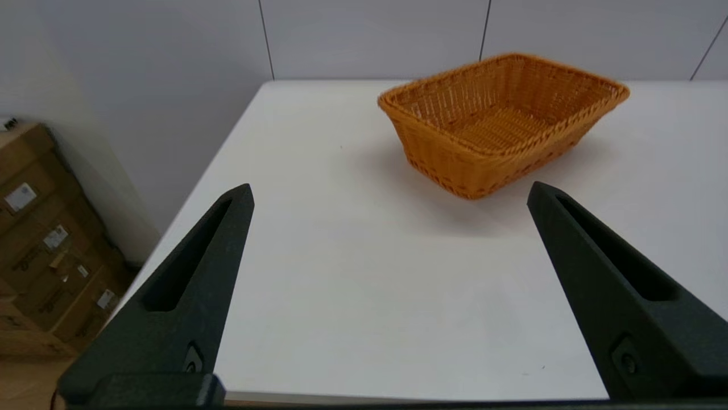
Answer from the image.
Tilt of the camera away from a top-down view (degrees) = 49
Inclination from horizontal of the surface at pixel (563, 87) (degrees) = 82
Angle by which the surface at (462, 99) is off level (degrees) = 79
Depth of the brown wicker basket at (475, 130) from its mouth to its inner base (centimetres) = 9
